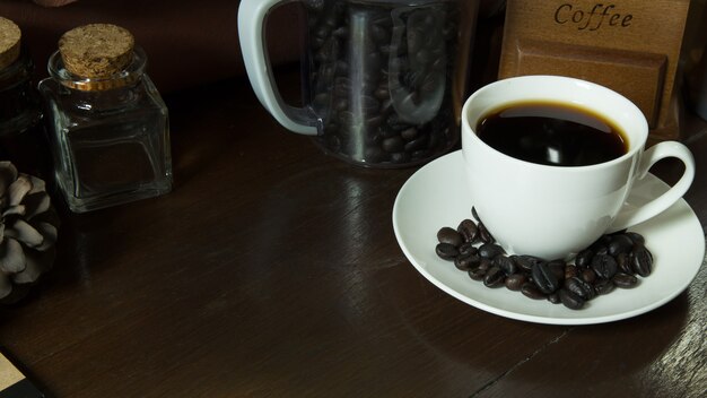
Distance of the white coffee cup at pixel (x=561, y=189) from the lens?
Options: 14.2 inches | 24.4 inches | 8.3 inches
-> 24.4 inches
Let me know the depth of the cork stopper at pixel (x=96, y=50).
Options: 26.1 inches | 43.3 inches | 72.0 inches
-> 26.1 inches
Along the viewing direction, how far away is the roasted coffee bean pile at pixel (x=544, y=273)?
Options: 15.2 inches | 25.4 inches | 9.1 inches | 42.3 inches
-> 25.4 inches
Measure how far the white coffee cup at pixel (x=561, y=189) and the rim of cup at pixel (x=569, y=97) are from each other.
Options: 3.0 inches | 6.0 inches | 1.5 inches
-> 3.0 inches
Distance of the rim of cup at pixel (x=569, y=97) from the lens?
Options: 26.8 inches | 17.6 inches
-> 26.8 inches
